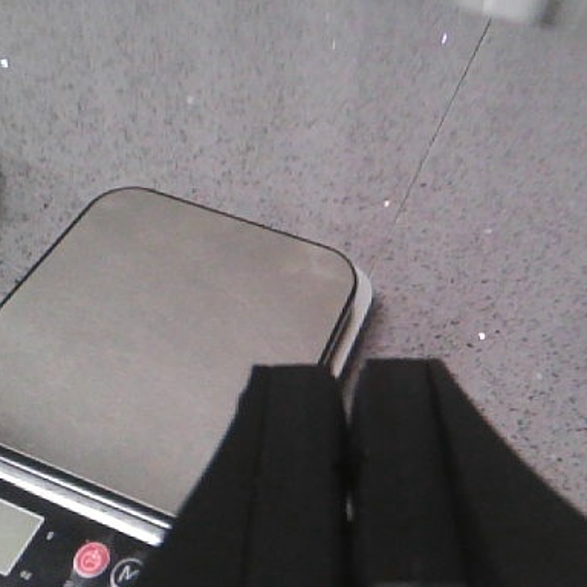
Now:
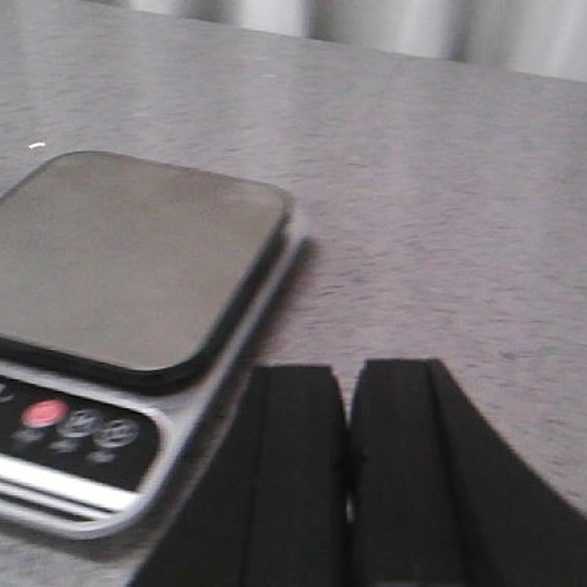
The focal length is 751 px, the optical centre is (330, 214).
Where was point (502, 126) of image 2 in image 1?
out of view
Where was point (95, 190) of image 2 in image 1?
[143, 249]
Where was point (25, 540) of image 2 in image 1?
out of view
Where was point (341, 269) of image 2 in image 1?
[409, 342]
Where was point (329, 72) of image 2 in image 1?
[402, 42]
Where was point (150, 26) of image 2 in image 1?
out of view
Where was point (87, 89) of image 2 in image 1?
[135, 59]
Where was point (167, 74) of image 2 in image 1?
[222, 38]
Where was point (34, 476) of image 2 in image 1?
out of view
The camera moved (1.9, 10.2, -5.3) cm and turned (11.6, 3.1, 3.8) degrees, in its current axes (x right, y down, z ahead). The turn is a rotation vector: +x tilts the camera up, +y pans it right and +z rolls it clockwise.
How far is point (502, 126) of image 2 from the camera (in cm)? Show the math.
Same point in image 1: out of view, so can't triangulate
Estimated depth: about 55.5 cm
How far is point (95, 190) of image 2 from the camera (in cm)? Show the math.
Same point in image 1: (143, 249)
Lens distortion: small
Without the rotation = (143, 249) rotated by (-11.6, -3.1, -3.8) degrees = (100, 421)
Parallax in y = 421 - 190 = 231 px
Pixels from centre = 421 - 214 = 207 px
Depth = (focal length * move down - pixels from centre * move ahead) / parallax = (751 * 10.2 - 207 * (-5.3)) / 231 = (7660.2 - (-1097.1)) / 231 = 8757.3 / 231 = 37.9 cm
